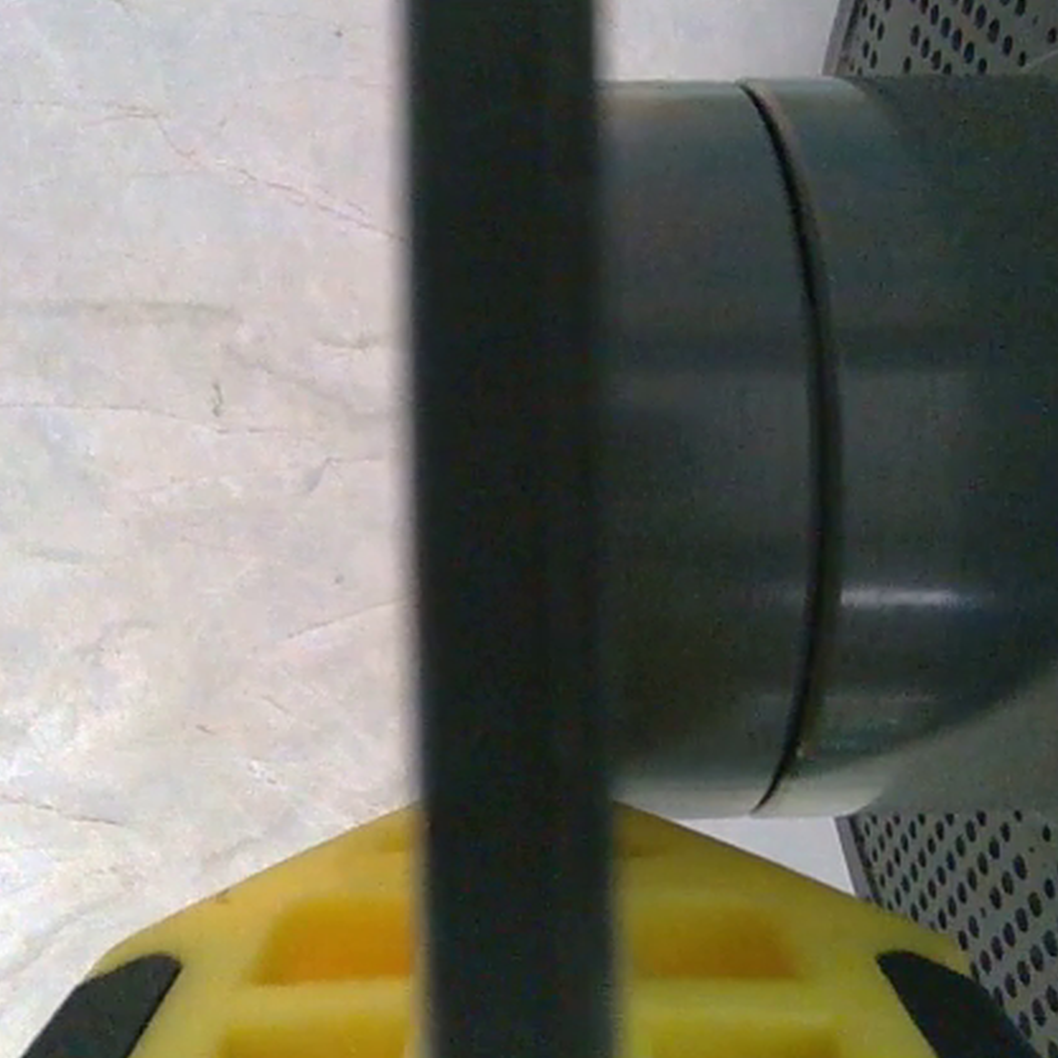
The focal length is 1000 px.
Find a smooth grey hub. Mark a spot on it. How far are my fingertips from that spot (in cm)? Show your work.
Where the fingertips would meet: pixel (525, 846), depth ≈ 9.3 cm
Smooth grey hub: pixel (1026, 522), depth ≈ 7.9 cm
Ahead = object depth − fingertip depth = 7.9 − 9.3 = -1.4 cm
Right of the fingertips ≈ 4.0 cm
Down from the fingertips ≈ -3.1 cm
Distance = √(ahead² + right² + down²) = √((-1.4)² + 4.0² + (-3.1)²) = 5.3 cm
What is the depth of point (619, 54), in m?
0.36
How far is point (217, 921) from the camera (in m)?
0.07
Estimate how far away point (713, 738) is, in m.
0.09
